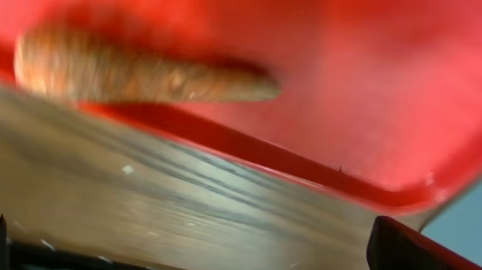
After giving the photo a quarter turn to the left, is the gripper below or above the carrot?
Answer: Above.
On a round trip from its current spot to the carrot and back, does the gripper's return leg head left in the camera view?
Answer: No.
